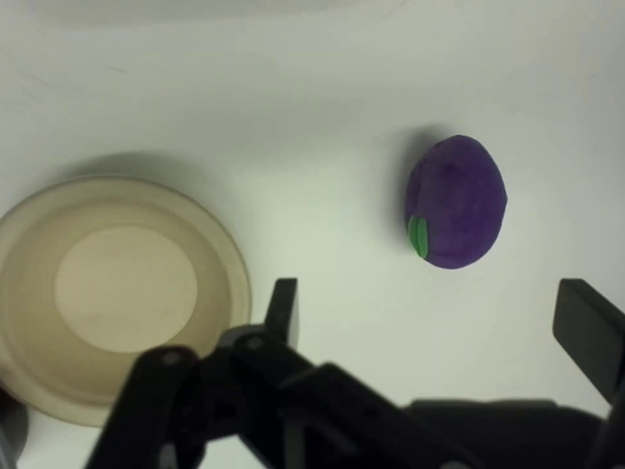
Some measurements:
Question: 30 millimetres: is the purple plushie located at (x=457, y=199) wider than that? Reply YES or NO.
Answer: YES

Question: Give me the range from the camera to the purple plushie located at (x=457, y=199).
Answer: 309 millimetres

